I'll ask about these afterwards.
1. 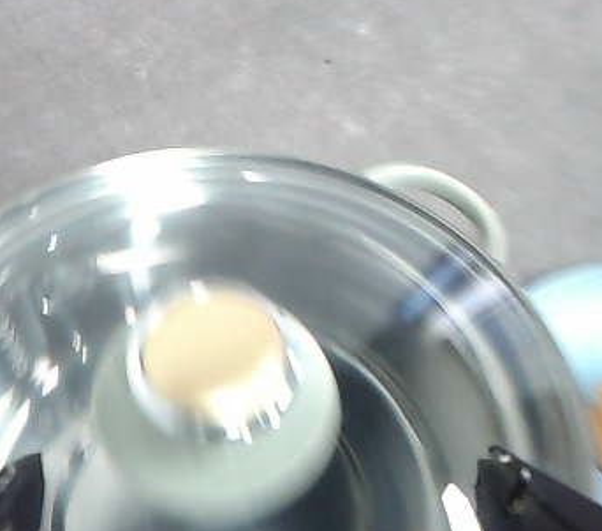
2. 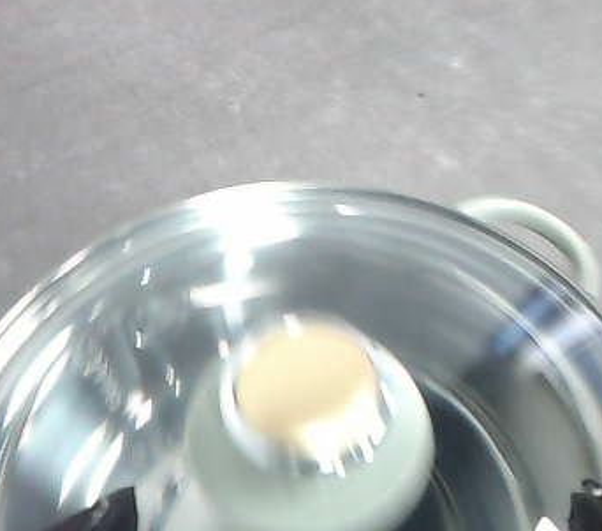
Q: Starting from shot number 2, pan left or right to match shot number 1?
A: right
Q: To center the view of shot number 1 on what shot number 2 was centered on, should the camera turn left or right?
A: left
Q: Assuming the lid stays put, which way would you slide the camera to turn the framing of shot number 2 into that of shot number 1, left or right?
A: right
